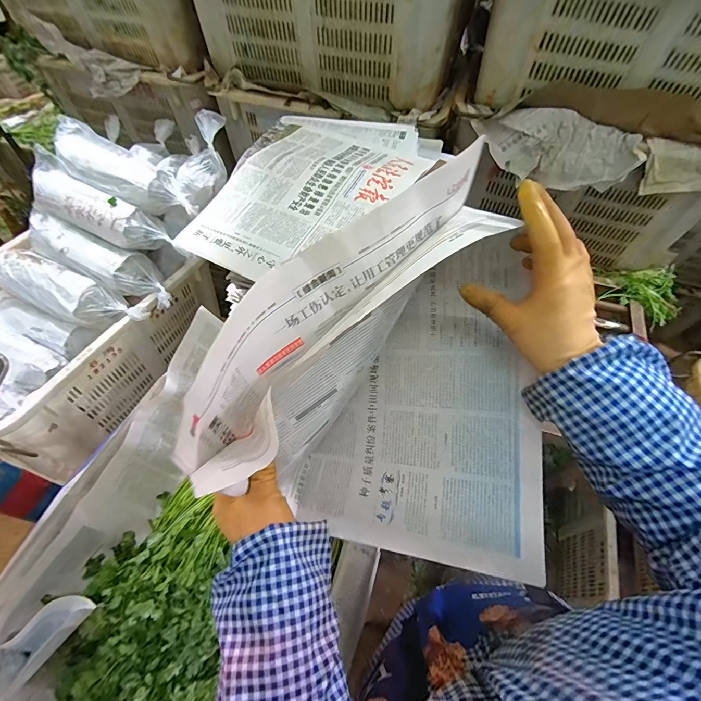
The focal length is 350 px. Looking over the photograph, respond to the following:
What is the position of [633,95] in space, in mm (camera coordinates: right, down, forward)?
(554, -500, 688)

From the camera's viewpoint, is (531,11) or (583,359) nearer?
(583,359)

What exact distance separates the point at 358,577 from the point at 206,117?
962mm

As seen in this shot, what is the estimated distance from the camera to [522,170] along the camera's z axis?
0.765 meters

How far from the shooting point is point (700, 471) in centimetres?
28.5

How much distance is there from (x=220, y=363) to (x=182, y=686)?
41.6 cm

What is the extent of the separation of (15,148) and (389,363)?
1884 millimetres

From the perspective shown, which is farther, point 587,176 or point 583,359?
point 587,176

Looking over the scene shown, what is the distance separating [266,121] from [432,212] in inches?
34.04

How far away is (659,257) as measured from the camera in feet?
3.130

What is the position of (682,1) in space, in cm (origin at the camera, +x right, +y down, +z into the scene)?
(55.7, -58.5, 58.9)

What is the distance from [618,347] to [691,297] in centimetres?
178.7

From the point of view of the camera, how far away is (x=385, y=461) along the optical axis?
0.432 meters

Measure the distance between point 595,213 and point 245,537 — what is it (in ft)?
3.501

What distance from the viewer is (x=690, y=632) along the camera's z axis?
209 millimetres

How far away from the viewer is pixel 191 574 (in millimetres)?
497

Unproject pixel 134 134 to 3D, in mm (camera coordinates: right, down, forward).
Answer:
(-738, -738, 1202)

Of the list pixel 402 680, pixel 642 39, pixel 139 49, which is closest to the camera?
pixel 402 680

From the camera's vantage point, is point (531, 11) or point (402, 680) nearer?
point (402, 680)

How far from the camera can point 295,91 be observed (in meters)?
0.856

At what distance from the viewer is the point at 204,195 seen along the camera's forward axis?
0.865 metres

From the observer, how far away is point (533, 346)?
0.330 meters

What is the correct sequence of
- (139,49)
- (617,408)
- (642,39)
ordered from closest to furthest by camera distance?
1. (617,408)
2. (642,39)
3. (139,49)
